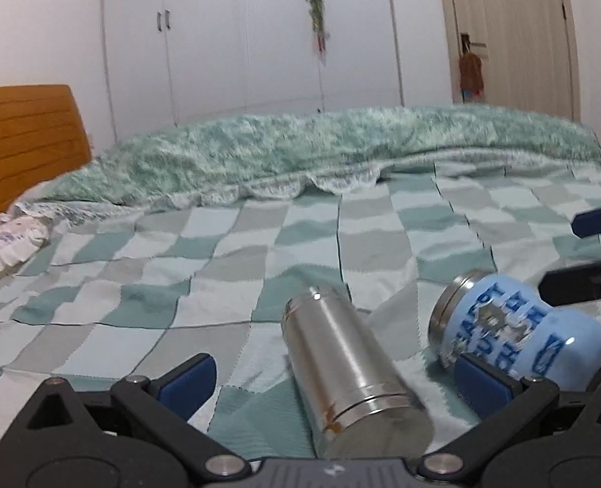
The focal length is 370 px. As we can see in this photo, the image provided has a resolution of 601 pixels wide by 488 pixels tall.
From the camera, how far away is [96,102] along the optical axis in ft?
6.217

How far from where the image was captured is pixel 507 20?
66.81 inches

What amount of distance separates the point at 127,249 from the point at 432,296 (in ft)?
1.732

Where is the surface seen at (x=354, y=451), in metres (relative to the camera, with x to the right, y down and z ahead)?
(0.026, 0.107, 0.171)

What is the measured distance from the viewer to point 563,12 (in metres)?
1.608

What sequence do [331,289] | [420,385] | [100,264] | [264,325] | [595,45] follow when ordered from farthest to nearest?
[595,45] > [100,264] > [264,325] > [331,289] > [420,385]

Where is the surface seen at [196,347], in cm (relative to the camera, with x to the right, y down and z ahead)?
(-10.1, 9.7, 34.0)

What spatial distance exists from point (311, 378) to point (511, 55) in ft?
7.665

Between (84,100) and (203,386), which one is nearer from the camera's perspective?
(203,386)

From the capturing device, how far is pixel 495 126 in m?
0.857

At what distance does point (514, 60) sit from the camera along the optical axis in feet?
5.846

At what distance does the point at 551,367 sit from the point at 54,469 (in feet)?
0.696

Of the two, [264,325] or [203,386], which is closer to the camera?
[203,386]

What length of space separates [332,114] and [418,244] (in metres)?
0.667

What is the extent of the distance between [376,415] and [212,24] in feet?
7.311

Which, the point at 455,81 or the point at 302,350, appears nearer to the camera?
the point at 302,350

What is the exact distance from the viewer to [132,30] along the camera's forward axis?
6.136 ft

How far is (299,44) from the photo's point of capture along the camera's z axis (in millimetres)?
1867

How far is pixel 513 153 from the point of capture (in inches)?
32.11

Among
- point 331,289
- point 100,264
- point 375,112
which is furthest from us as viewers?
point 375,112

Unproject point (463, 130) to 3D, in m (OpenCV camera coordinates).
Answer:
(0.411, -0.299, 0.867)

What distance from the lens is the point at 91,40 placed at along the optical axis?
5.808ft

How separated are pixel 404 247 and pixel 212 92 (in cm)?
186.7
